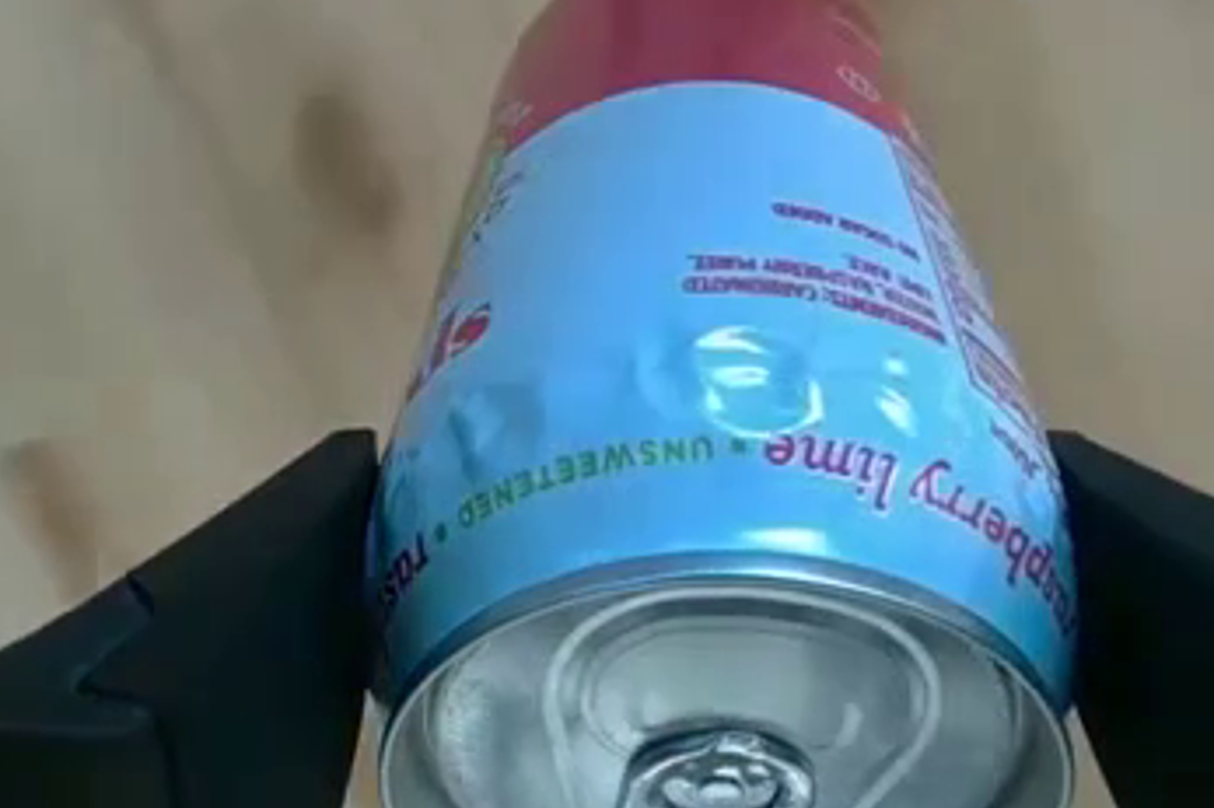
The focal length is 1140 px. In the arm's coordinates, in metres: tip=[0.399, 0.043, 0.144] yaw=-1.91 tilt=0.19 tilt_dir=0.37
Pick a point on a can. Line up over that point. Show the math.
Can: at (722, 575)
Where the gripper would land: (734, 478)
Error right in the image ≈ 0.000 m
Error up in the image ≈ 0.006 m (measured in the arm's xy plane; from this camera angle, the point appears below the landing spot)
Image right, in the arm's axes = (cos(yaw), sin(yaw)) = (cos(-1.91), sin(-1.91)) = (-0.333, -0.943)
Image up, in the arm's axes = (-sin(yaw), cos(yaw)) = (0.943, -0.333)
Move = error right · image right + error up · image up = 0.000 · (-0.333, -0.943) + 0.006 · (0.943, -0.333) = (0.006, -0.002) m
Target = tip + move = (0.399, 0.043) + (0.006, -0.002) = (0.405, 0.041) m
Distance to move = √(0.006² + (-0.002)²) = 0.006 m
Lined up before moving (within 0.02 m)? 0.006 < 0.02, so yes
